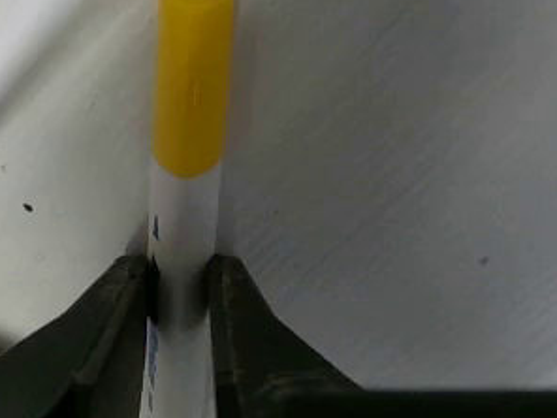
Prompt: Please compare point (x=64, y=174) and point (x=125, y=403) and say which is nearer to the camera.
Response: point (x=125, y=403)

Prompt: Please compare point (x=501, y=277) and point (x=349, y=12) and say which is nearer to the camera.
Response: point (x=349, y=12)

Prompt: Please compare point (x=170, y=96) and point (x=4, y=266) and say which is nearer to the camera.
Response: point (x=170, y=96)

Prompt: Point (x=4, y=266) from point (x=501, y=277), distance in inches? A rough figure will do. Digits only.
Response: 4

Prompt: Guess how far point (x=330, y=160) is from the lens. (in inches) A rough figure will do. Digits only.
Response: 5

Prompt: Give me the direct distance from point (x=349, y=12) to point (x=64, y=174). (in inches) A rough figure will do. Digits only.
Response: 2

